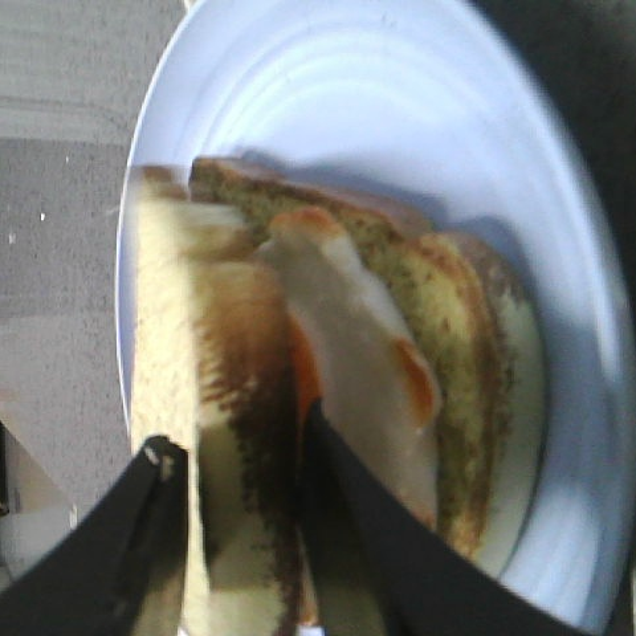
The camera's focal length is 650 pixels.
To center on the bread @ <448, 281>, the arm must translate right.
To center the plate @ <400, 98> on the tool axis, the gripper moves 4 centimeters to the right and 6 centimeters up.
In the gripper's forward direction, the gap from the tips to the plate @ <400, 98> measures 8 centimeters.
